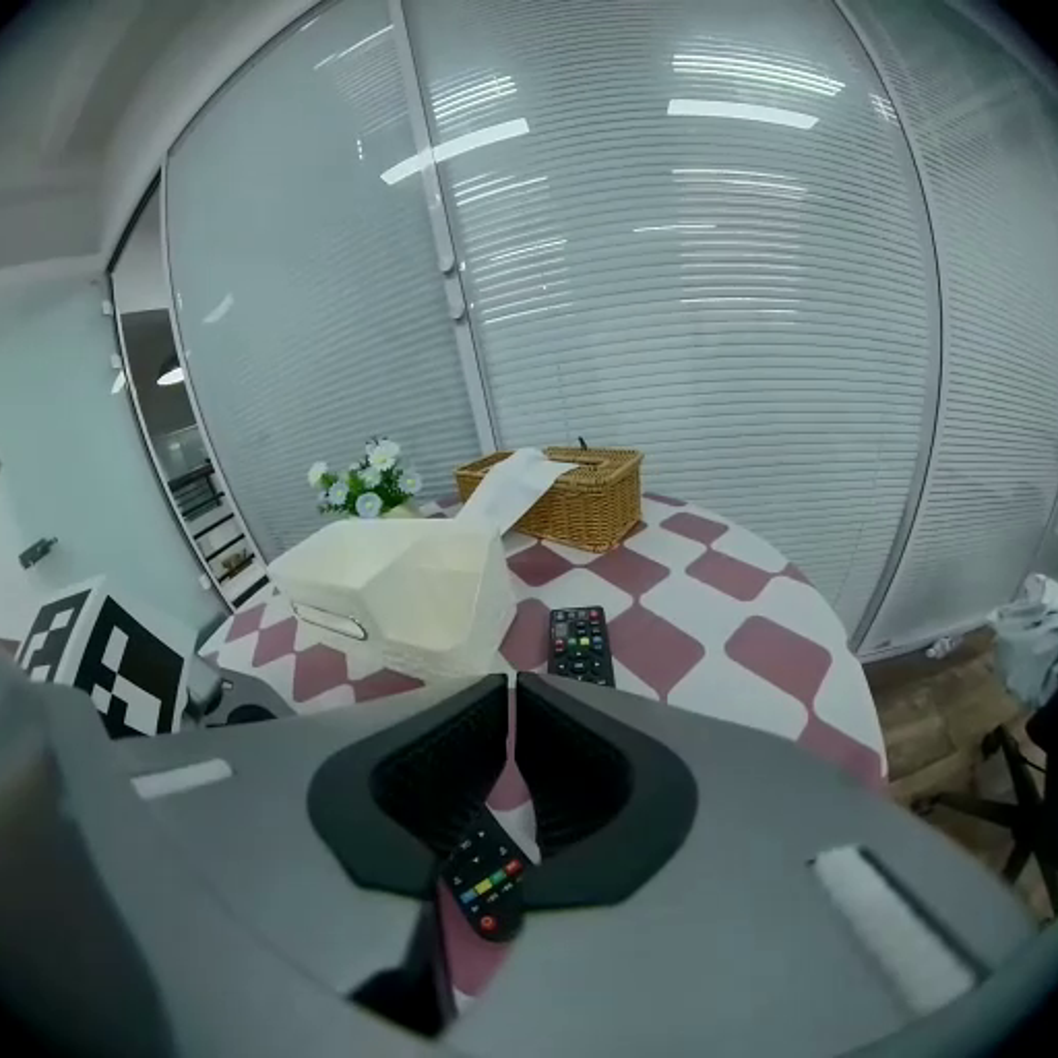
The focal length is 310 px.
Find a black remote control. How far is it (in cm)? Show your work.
Location: (581, 645)
Endpoints: (548, 646), (608, 646)
Apparent size = 608 - 548 = 60 px
Real size ~ 4.8 cm
Distance from the camera = focal length * real size / apparent size = 310 * 4.8 / 60 = 24.8 cm
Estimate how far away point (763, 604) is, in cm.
25.0
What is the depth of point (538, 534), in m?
0.451
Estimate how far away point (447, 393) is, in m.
0.636
